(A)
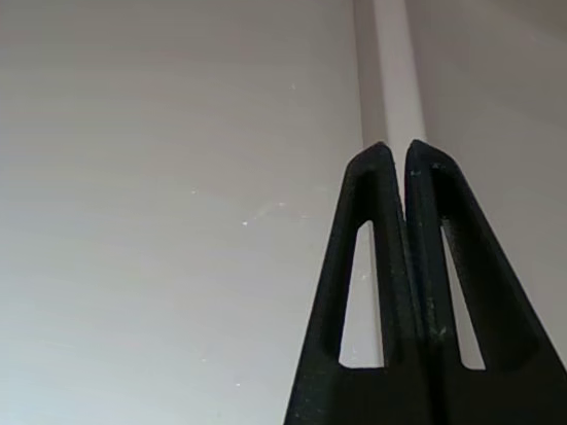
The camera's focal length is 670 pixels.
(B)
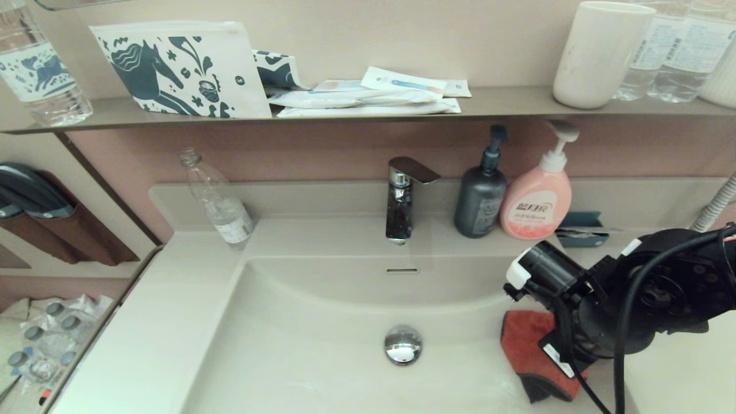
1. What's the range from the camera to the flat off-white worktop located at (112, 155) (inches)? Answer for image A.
13.2 inches
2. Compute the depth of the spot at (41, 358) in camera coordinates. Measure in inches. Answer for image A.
10.8 inches
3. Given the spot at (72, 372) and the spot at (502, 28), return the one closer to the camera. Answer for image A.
the spot at (72, 372)
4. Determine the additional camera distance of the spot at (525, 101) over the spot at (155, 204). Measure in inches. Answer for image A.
3.0 inches
